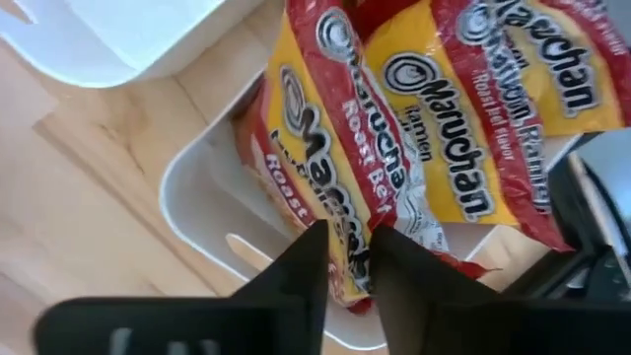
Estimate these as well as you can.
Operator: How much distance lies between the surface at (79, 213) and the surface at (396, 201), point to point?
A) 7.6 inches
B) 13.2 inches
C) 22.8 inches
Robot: A
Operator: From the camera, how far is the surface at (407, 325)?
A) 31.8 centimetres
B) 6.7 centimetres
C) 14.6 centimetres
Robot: B
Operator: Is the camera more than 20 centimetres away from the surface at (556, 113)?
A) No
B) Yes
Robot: A
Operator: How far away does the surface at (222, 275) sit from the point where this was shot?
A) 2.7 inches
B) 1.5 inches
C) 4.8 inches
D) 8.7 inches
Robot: D
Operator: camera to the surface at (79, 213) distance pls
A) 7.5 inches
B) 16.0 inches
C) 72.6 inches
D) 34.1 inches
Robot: A
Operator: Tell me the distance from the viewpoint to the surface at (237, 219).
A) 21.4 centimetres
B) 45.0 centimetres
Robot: A
